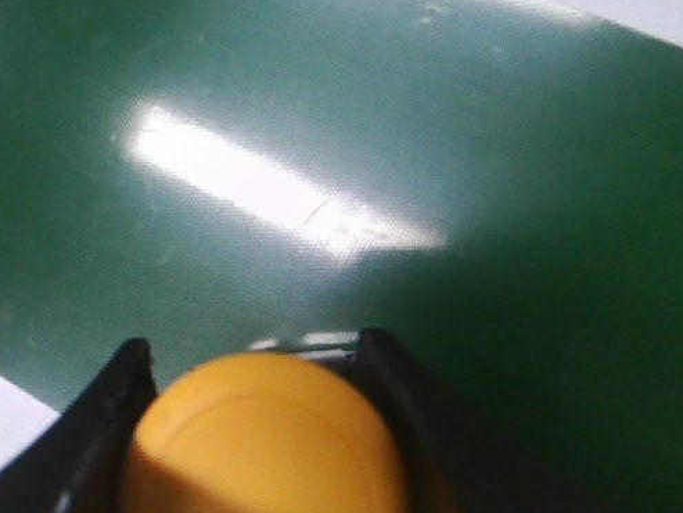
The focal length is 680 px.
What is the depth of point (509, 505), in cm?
6.6
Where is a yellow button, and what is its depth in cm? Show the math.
Position in the image: (263, 454)
Endpoints: (129, 451), (396, 451)
Size in the image = 396 − 129 = 267 px
Physical size ≈ 3.5 cm
Distance from the camera = focal length × physical size / size in the image = 680 × 3.5 / 267 = 8.9 cm
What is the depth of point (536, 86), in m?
0.155
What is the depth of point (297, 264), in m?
0.165
